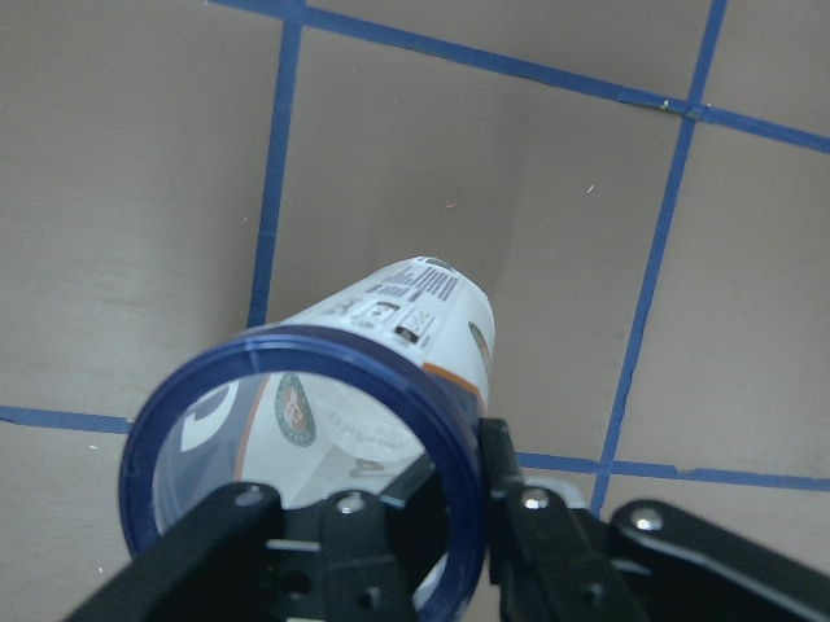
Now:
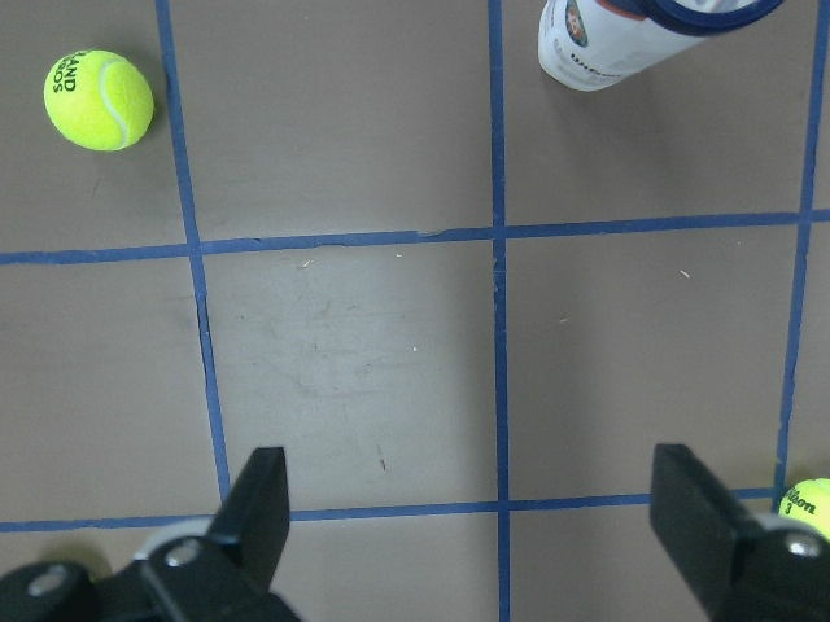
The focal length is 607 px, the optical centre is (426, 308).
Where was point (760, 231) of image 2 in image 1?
[553, 476]
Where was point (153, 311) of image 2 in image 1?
out of view
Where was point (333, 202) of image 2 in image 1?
[5, 364]
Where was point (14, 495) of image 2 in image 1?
out of view
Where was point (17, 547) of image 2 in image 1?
out of view
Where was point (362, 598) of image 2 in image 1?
out of view
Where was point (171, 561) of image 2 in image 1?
on the gripper
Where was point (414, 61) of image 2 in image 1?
[155, 203]
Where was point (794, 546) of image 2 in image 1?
on the gripper
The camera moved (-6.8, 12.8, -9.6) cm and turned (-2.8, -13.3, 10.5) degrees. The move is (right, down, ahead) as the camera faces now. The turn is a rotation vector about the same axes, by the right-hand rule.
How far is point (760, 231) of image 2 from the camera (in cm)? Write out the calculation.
Same point in image 1: (553, 476)
Lens distortion: small
Without the rotation = (553, 476) rotated by (2.8, 13.3, -10.5) degrees = (736, 416)
Disparity in y = 416 − 231 = 185 px
Pixels from centre = 416 − 308 = 108 px
Depth = (focal length × move down − pixels from centre × move ahead) ÷ disparity = (607 × 12.8 − 108 × (-9.6)) ÷ 185 = (7769.6 − (-1036.8)) ÷ 185 = 8806.4 ÷ 185 = 47.6 cm
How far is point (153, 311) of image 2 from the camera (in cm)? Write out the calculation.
Same point in image 1: out of view, so can't triangulate
Depth ≈ 48.7 cm
